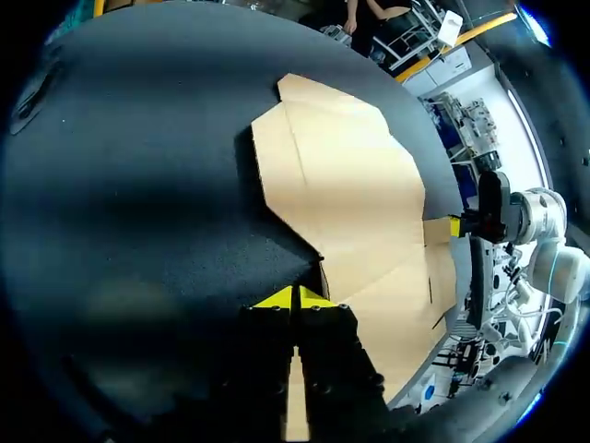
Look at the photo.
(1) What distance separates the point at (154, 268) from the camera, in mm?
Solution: ~81 millimetres
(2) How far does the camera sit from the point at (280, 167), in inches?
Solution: ~5 inches
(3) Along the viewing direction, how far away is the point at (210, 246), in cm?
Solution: ~10 centimetres
